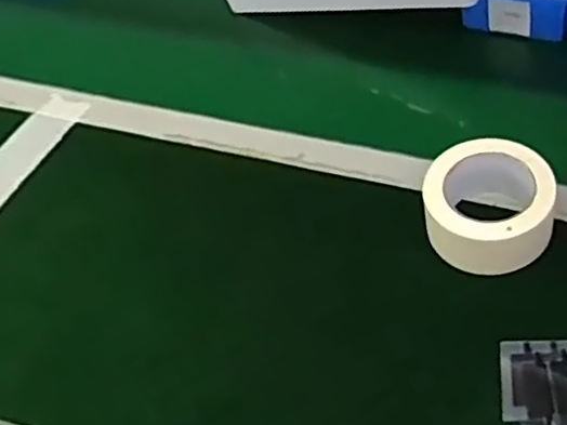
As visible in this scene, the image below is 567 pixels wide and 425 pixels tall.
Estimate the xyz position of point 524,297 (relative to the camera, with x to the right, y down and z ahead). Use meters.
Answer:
(0.195, 0.070, 0.545)

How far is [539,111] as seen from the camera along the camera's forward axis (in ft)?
2.496

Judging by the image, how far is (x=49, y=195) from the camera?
741 mm

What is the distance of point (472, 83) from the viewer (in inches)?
31.06

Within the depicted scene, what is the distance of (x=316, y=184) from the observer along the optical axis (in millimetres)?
680

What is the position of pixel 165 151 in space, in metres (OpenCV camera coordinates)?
(-0.107, -0.059, 0.749)

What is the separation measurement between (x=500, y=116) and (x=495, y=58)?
2.59 inches

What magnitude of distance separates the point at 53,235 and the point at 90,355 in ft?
0.591

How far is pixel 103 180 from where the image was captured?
744 millimetres

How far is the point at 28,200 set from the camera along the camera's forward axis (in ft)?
2.424

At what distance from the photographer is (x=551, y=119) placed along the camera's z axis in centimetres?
75.3

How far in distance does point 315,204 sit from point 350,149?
75mm

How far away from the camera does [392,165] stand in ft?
2.170

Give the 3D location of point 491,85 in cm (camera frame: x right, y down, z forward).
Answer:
(23.9, -14.8, 78.2)

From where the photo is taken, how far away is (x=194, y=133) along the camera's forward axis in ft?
2.456
